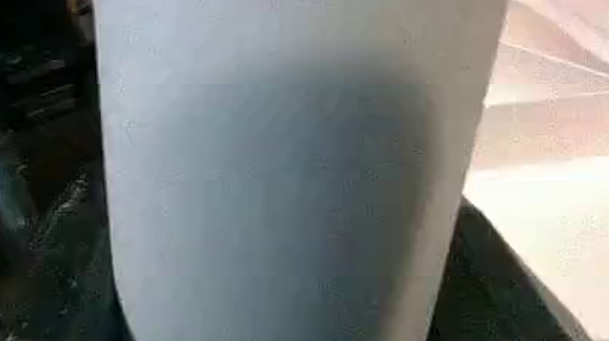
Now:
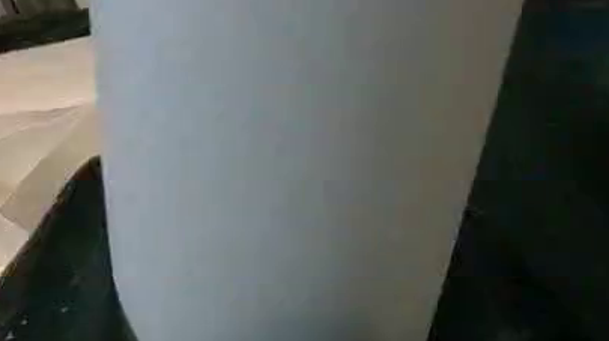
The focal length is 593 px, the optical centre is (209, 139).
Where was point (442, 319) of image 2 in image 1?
on the gripper
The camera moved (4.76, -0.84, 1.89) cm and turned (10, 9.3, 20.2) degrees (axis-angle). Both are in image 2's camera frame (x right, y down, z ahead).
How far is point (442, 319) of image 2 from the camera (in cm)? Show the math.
Same point in image 1: it moves with the camera, so can't triangulate
Depth by eye ≈ 7.0 cm
